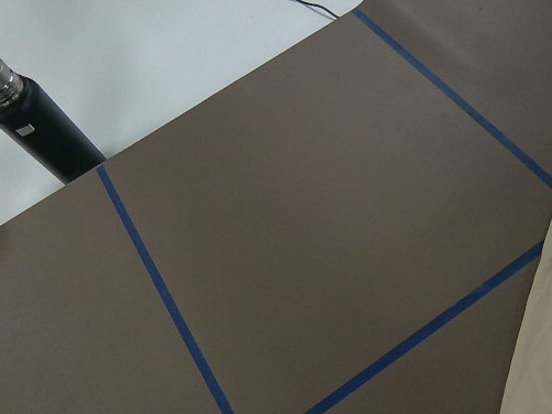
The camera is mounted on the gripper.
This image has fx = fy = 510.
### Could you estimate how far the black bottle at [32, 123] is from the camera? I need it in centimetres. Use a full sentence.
Seen from the camera, the black bottle at [32, 123] lies at a depth of 63cm.

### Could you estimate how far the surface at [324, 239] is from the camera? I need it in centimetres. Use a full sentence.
Seen from the camera, the surface at [324, 239] lies at a depth of 55cm.

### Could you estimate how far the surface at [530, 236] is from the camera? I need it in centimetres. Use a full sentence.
Seen from the camera, the surface at [530, 236] lies at a depth of 50cm.

